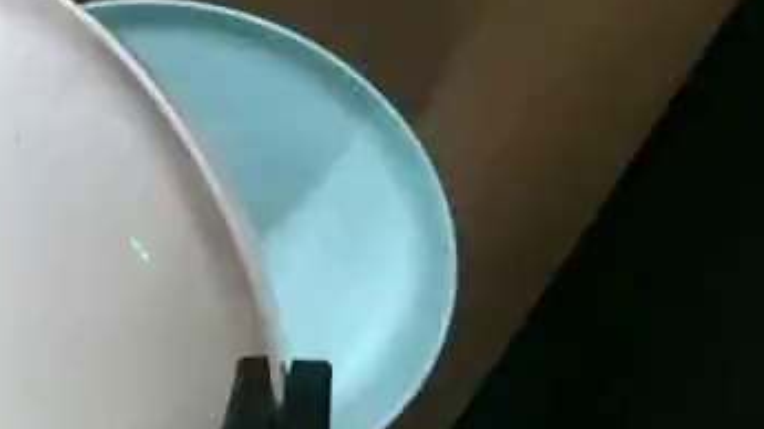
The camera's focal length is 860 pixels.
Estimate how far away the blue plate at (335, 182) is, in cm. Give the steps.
True span: about 15.5 cm
Edges: (212, 5), (426, 376)
Span in pixels = sqrt((426 - 212)^2 + (376 - 5)^2) = 428 px
Distance from the camera = focal length * true span / span in pixels = 860 * 15.5 / 428 = 31.1 cm
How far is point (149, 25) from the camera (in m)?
0.281
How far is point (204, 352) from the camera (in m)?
0.162
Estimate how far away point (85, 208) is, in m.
0.171
